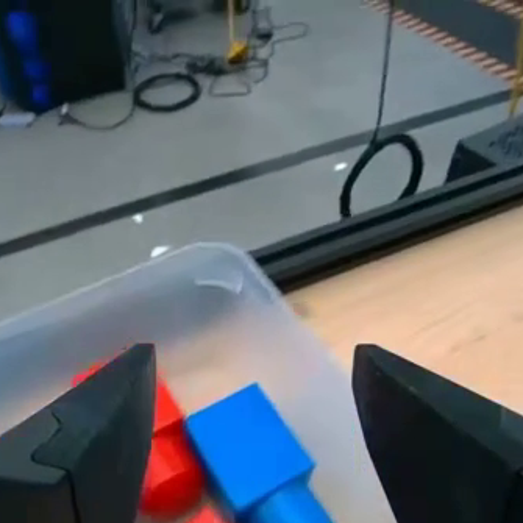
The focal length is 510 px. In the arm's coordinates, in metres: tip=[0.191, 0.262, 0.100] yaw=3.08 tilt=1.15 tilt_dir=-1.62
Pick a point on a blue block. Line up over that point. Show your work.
Blue block: pixel (247, 445)
Going straight down, the gripper lands at: (244, 508)
Gap right in the picture: about 0.002 m
Gap up in the picture: about 0.020 m
Picture right, in the arm's axes = (cos(yaw), sin(yaw)) = (cos(3.08), sin(3.08)) = (-0.998, 0.062)
Picture up, in the arm's axes = (-sin(yaw), cos(yaw)) = (-0.062, -0.998)
Move = gap right * picture right + gap up * picture up = 0.002 * (-0.998, 0.062) + 0.020 * (-0.062, -0.998) = (-0.003, -0.020) m
Target = tip + move = (0.191, 0.262) + (-0.003, -0.020) = (0.188, 0.242) m
Distance to move = sqrt((-0.003)^2 + (-0.020)^2) = 0.02022 m
Lined up before the move (within 0.02 m)? 0.02022 >= 0.02, so no
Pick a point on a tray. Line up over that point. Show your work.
Tray: pixel (217, 281)
Going straight down, the gripper lands at: (244, 508)
Gap right in the picture: about -0.007 m
Gap up in the picture: about 0.082 m
Picture right, in the arm's axes = (cos(yaw), sin(yaw)) = (cos(3.08), sin(3.08)) = (-0.998, 0.062)
Picture up, in the arm's axes = (-sin(yaw), cos(yaw)) = (-0.062, -0.998)
Move = gap right * picture right + gap up * picture up = -0.007 * (-0.998, 0.062) + 0.082 * (-0.062, -0.998) = (0.002, -0.082) m
Target = tip + move = (0.191, 0.262) + (0.002, -0.082) = (0.193, 0.180) m
Distance to move = sqrt(0.002^2 + (-0.082)^2) = 0.082 m
Lined up before the move (within 0.02 m)? 0.082 >= 0.02, so no
